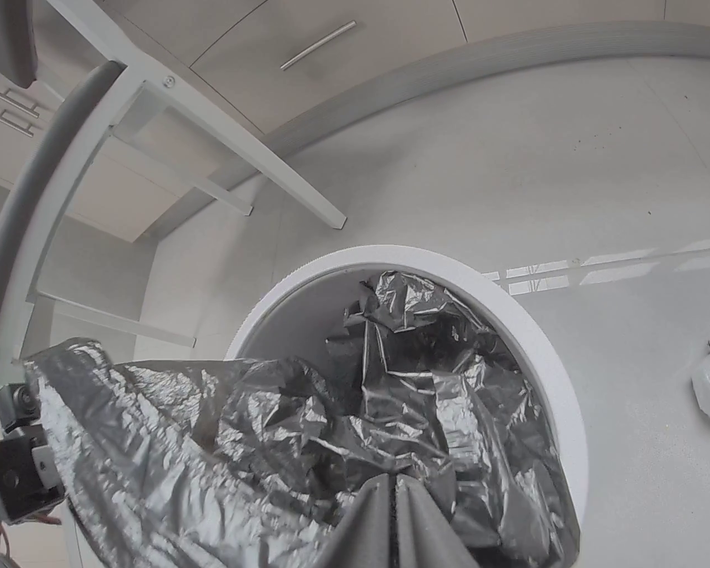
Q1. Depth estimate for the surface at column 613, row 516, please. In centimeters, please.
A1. 17.4

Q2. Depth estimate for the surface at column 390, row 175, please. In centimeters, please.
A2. 52.8

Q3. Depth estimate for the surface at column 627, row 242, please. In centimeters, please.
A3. 27.5

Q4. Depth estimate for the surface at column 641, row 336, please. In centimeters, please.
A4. 23.2

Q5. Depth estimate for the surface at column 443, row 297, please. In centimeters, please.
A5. 13.4

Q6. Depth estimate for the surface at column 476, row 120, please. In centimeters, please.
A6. 47.3

